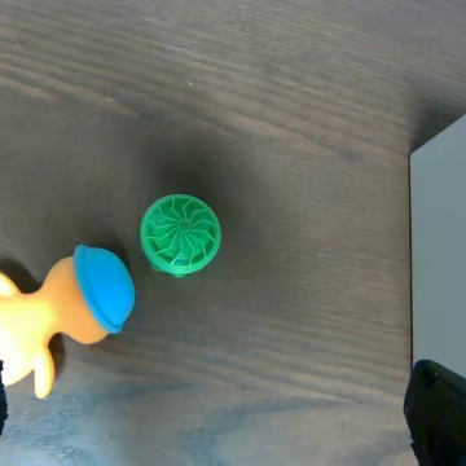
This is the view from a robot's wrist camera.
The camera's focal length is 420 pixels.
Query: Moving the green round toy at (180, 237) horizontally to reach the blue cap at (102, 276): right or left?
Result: left
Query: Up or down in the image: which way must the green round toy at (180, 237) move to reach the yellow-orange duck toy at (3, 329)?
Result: down
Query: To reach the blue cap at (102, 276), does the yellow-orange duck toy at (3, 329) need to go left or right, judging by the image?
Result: right
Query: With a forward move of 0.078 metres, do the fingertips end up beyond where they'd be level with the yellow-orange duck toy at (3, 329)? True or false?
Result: false
